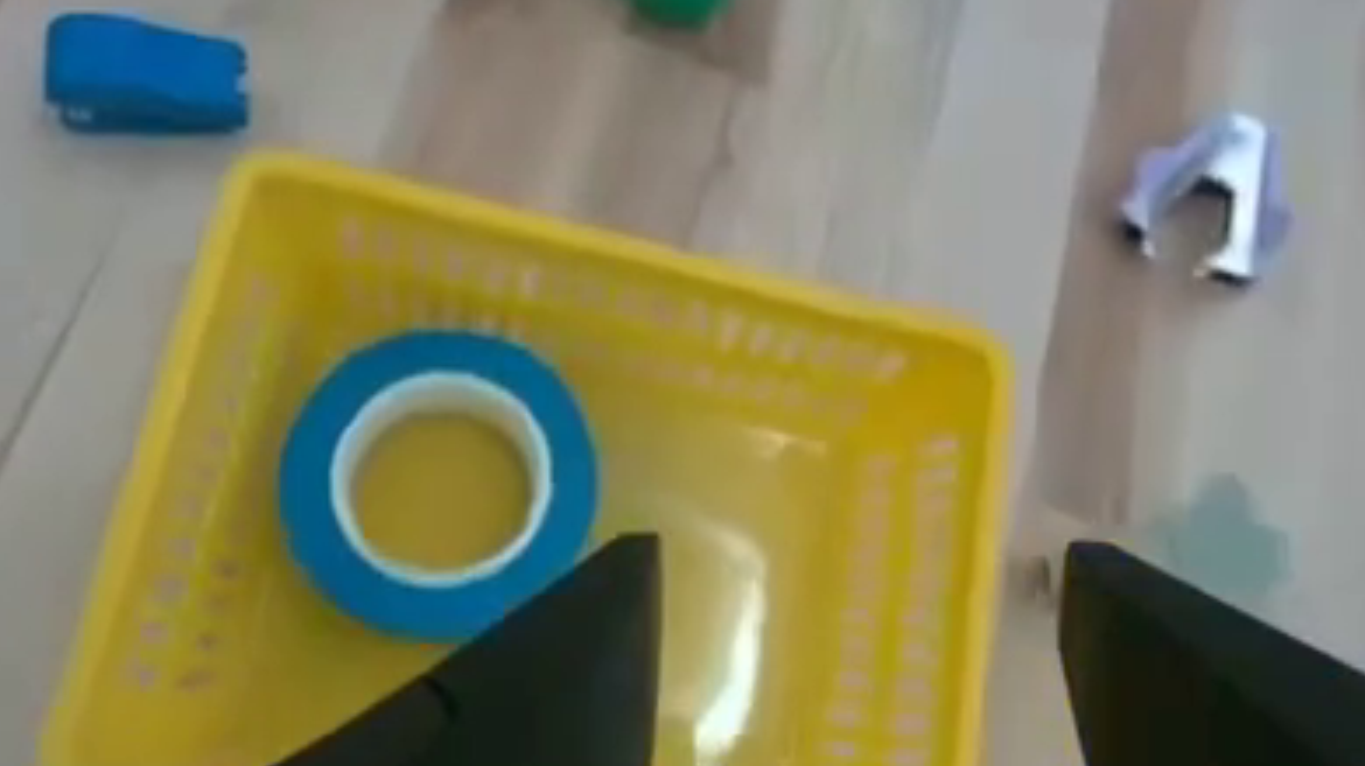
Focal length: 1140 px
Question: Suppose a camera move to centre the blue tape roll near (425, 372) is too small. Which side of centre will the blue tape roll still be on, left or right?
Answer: left

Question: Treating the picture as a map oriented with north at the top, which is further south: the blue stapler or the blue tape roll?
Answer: the blue tape roll

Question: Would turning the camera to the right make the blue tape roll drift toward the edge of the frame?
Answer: yes

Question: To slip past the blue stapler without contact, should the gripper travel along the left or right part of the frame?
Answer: right

